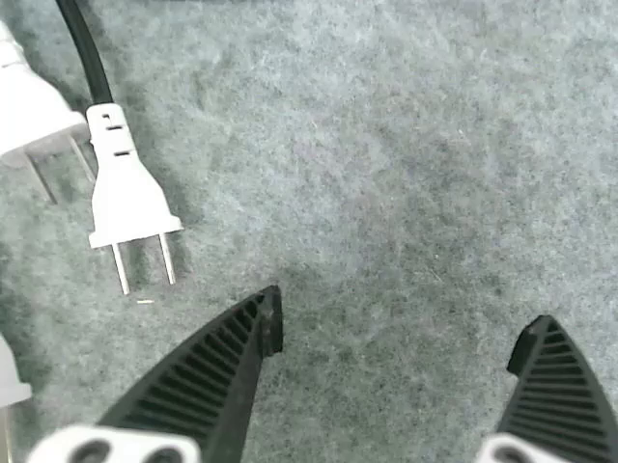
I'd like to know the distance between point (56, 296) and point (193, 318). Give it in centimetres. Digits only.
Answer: 4.0
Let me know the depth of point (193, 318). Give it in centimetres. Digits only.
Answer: 13.4
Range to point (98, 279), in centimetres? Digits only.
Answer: 13.1
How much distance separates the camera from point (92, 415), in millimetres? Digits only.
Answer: 125
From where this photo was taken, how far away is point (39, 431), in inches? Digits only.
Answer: 4.8
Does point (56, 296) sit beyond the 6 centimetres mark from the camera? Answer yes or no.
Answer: yes
